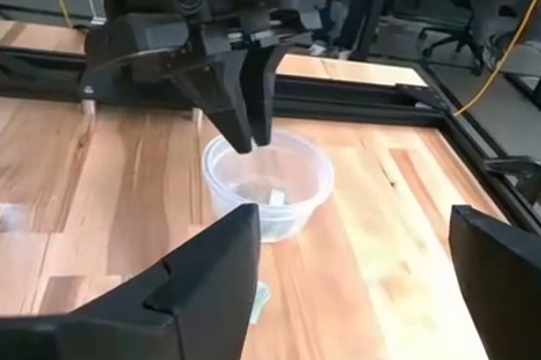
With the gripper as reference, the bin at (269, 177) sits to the left.
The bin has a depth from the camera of 399 mm.
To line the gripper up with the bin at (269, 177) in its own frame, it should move 57 mm left and 111 mm down.
